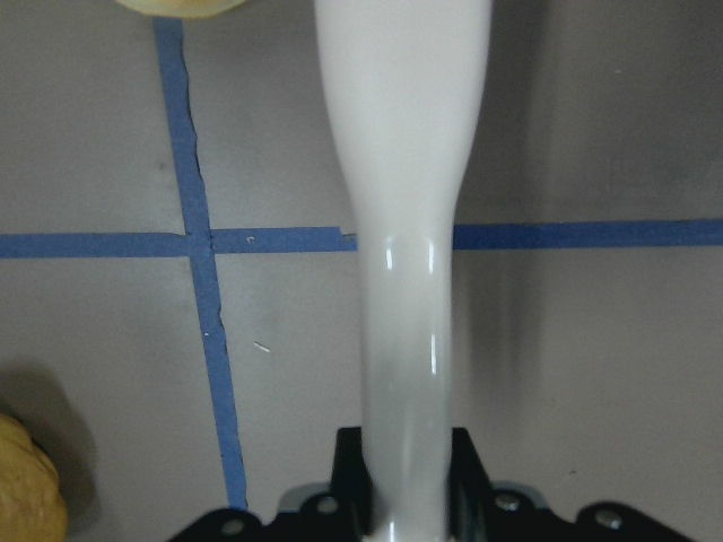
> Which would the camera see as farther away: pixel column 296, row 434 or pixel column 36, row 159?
Pixel column 296, row 434.
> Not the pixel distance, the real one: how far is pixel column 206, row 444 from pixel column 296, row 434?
1.7 in.
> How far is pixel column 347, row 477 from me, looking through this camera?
5.0 in.
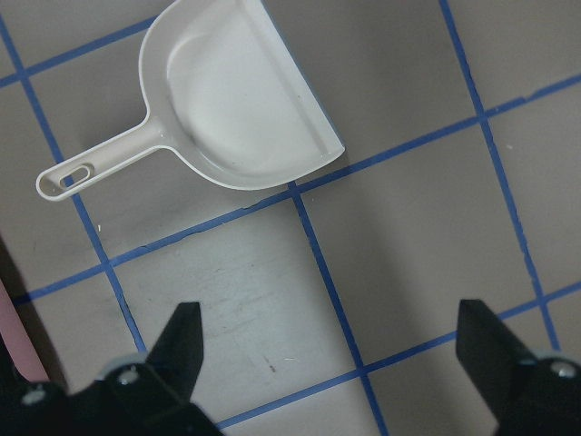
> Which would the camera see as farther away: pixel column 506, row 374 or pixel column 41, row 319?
Pixel column 41, row 319.
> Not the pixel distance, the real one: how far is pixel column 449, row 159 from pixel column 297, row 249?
8.5 in.
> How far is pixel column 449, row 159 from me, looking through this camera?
20.1 in.
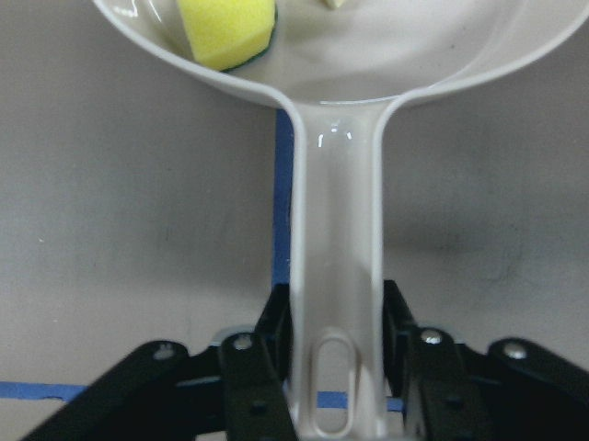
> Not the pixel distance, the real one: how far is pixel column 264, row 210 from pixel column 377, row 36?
4.1 in.
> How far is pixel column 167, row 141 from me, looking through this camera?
9.0 in.
